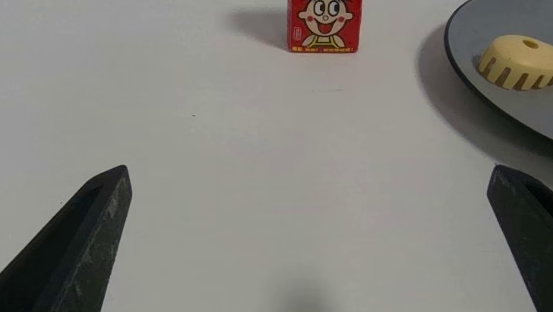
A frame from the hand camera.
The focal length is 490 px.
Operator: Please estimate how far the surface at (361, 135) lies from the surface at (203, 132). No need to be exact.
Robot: 9 centimeters
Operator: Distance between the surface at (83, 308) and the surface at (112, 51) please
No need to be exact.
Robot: 29 centimeters
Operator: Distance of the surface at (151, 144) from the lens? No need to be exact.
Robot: 27 centimeters
